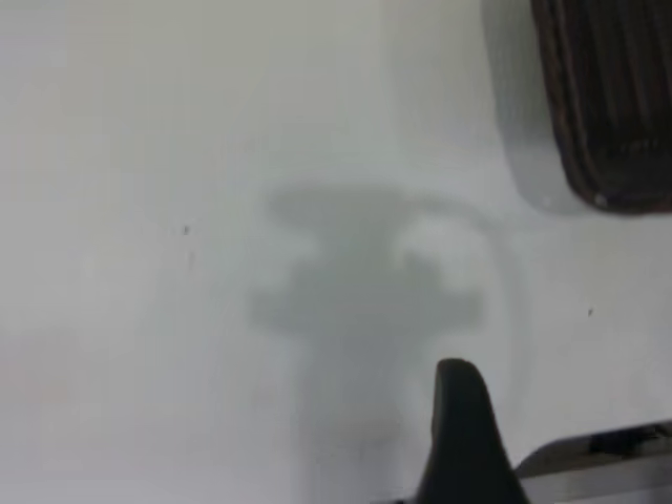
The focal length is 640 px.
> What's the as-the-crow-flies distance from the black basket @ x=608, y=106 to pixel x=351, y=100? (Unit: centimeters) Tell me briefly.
The direct distance between the black basket @ x=608, y=106 and pixel x=351, y=100 works out to 17.7cm.
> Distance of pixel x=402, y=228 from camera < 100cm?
Yep.
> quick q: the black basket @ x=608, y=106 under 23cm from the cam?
Nope.
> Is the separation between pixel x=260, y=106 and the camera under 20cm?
Nope.
